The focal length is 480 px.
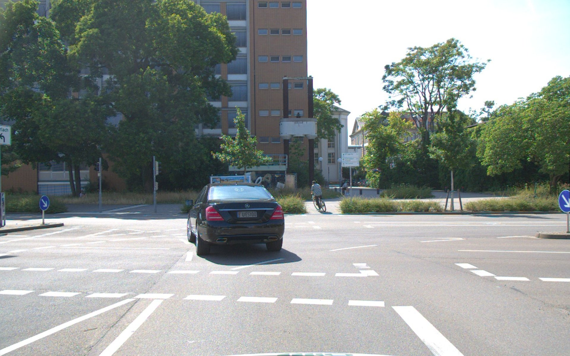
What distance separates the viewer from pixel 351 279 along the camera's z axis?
23.8 ft

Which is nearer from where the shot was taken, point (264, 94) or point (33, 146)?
point (33, 146)

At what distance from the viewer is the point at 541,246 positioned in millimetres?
10942

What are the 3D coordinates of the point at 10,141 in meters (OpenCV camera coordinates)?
(-11.36, -1.30, 19.52)

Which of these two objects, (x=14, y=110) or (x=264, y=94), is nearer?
(x=14, y=110)

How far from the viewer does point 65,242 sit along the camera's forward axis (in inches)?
544

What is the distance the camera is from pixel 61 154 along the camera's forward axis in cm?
4565

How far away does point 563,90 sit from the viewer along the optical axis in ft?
106

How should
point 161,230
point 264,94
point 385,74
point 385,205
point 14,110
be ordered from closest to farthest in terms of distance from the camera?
1. point 161,230
2. point 385,205
3. point 14,110
4. point 385,74
5. point 264,94

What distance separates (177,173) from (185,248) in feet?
116

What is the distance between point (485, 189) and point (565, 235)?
31.9m

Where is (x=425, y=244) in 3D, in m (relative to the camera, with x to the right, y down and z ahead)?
(3.24, 1.59, 11.43)

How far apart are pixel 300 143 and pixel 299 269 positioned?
46.8 m

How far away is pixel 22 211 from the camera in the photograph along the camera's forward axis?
108 feet

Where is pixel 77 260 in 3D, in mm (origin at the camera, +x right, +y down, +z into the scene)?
(-4451, 1700, 10064)

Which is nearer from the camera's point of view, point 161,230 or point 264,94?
point 161,230

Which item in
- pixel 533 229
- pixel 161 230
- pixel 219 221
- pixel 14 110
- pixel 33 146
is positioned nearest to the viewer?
pixel 219 221

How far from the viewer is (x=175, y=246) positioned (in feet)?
40.3

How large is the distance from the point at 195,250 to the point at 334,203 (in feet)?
74.7

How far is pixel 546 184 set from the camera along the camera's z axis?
115ft

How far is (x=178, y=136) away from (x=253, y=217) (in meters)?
31.9

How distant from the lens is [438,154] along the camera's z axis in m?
27.2

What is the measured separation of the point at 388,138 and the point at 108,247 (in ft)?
180
